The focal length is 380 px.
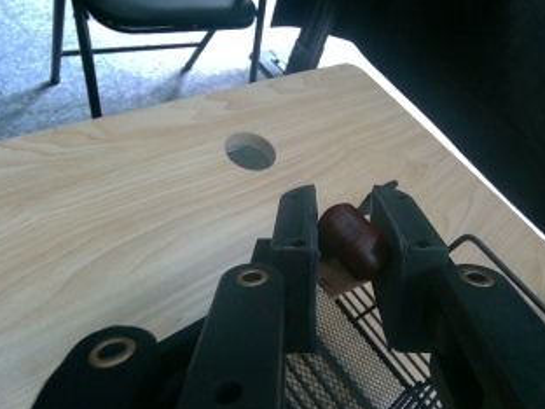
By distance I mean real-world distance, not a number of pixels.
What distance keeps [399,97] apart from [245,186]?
1215 mm

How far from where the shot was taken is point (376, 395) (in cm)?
25.9

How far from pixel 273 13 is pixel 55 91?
74.0 cm

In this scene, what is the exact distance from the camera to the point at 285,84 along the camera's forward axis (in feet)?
1.478

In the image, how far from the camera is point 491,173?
46.95 inches

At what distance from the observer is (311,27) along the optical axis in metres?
1.355

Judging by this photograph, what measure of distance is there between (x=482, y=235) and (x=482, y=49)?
3.097ft

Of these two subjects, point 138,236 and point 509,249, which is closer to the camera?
point 138,236

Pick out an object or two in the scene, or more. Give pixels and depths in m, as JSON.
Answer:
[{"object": "utensil", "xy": [351, 238], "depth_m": 0.088}]

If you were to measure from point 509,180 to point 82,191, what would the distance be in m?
1.245

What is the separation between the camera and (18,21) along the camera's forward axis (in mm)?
1252

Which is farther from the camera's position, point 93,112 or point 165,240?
point 93,112

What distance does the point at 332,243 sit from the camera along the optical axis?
0.091 m

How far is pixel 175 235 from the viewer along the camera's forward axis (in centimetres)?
29.5

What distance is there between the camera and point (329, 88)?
18.61 inches

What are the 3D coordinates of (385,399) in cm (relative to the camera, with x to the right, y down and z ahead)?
(8.0, 13.8, 26.0)

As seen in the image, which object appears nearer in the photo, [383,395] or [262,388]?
[262,388]

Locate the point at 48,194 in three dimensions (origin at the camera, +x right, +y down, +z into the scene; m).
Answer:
(-0.161, -0.007, 0.287)
